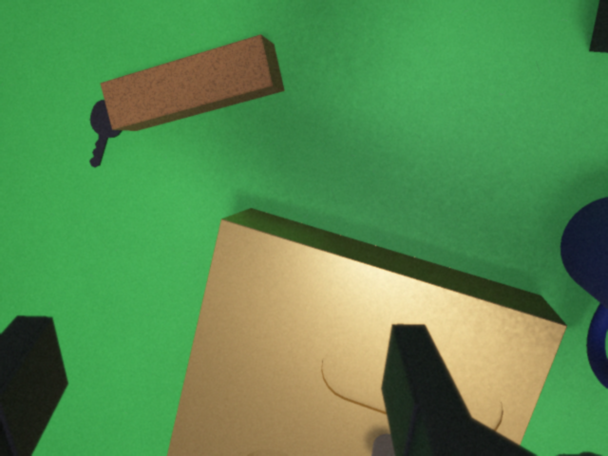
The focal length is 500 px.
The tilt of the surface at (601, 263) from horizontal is 90°.
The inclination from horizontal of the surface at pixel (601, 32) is 90°.
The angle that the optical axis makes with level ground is 75°.
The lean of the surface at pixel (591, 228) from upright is 0°.
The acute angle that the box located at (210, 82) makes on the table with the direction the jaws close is 15°.
